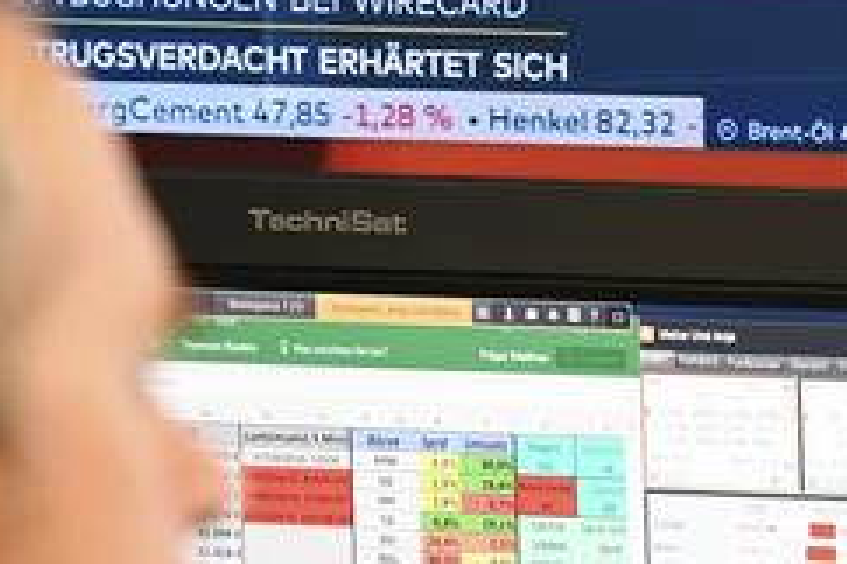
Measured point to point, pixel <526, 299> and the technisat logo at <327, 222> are 7 cm apart.
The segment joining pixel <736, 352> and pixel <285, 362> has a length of 15 cm.
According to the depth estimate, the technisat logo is 143 cm from the camera.
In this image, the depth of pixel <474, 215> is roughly 142 cm.
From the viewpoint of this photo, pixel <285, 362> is 141 cm away.
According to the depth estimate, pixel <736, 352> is 137 cm from the camera.
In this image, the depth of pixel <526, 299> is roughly 139 cm.
